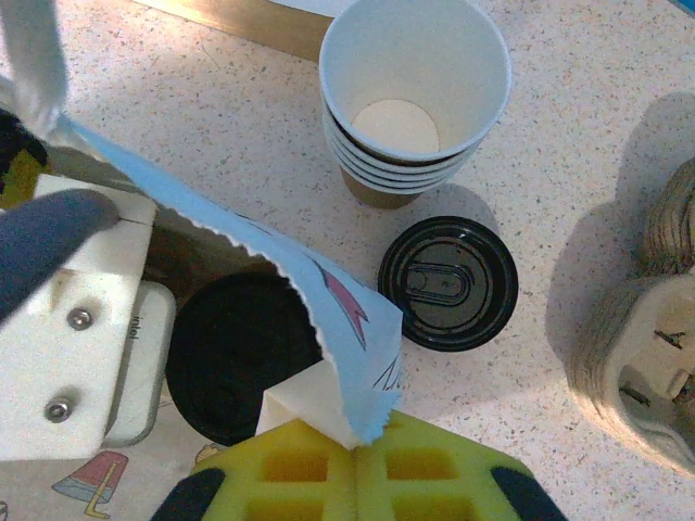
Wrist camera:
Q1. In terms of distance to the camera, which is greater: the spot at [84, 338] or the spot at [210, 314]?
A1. That would be the spot at [210, 314].

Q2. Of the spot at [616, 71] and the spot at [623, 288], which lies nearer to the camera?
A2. The spot at [623, 288], it seems.

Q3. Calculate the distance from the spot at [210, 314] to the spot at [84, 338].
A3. Estimated: 4.2 inches.

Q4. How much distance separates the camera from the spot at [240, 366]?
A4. It's 7.9 inches away.

